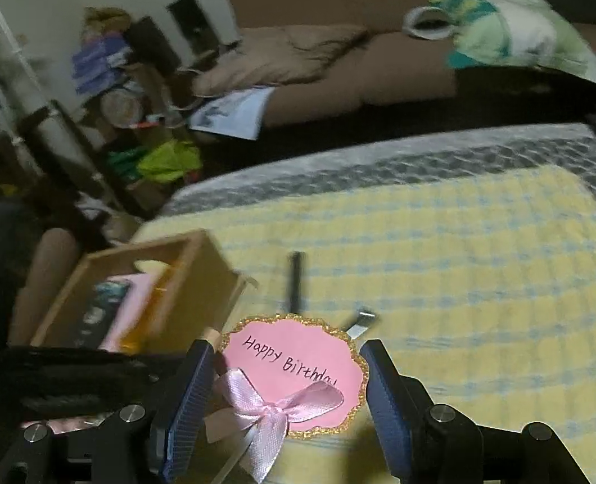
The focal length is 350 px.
If I'm looking through this camera, how far away is the spot at pixel <6, 408> (centimetres)?
~8.5 centimeters
For this image, determine the depth of the spot at pixel <536, 43>. (in centimetres)
~60.3 centimeters
Is the spot at pixel <334, 341> more remote from the camera than the spot at pixel <363, 312>?
No
